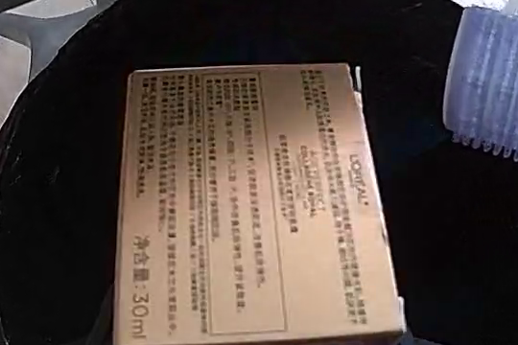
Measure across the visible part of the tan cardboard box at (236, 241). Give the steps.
Real size ~ 4.1 cm
Opposite edges: (118, 246), (384, 235)
Size in pixels = sqrt((384 - 118)**2 + (246 - 235)**2) = 266 px
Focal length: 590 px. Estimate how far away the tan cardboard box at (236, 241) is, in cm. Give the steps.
Depth = focal length * real size / size in pixels = 590 * 4.1 / 266 = 9.1 cm
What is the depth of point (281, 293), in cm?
8.4
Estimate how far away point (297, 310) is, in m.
0.083
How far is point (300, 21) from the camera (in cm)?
24.4
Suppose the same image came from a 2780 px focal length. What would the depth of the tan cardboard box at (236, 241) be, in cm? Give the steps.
Depth = focal length * real size / size in pixels = 2780 * 4.1 / 266 = 42.8 cm
